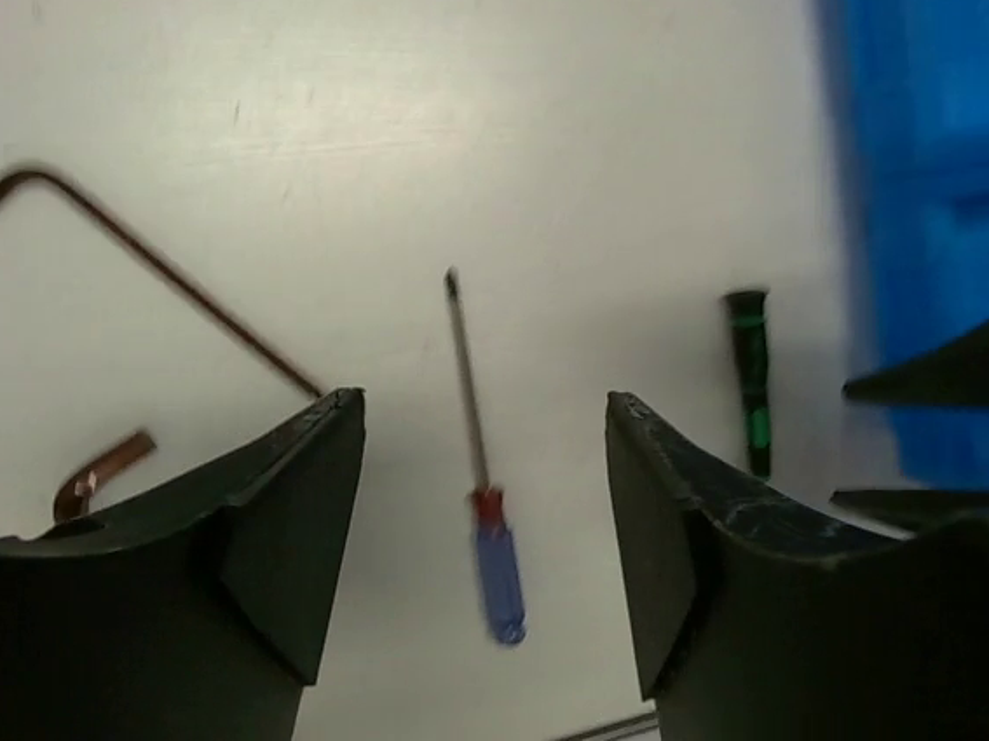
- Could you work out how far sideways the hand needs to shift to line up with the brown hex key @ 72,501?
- 16.2 centimeters left
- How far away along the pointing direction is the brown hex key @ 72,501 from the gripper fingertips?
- Approximately 3.1 centimeters
